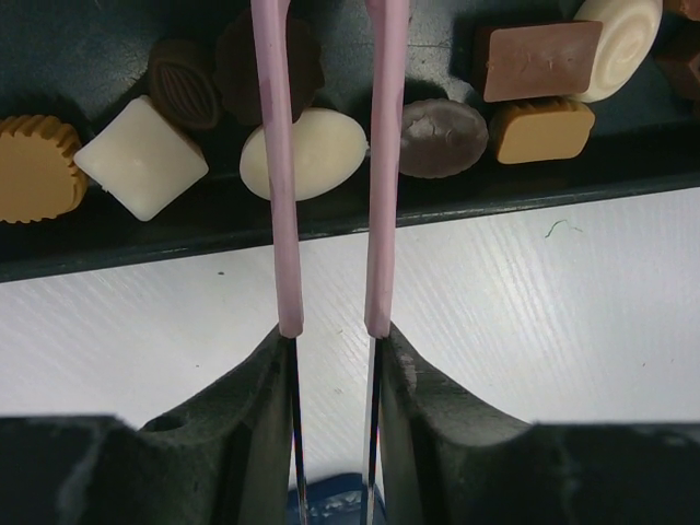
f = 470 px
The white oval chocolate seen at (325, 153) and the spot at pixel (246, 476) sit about 10.3 cm from each other.
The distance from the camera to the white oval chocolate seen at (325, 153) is 14.4 cm.
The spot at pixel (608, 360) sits 27.0 cm from the camera.
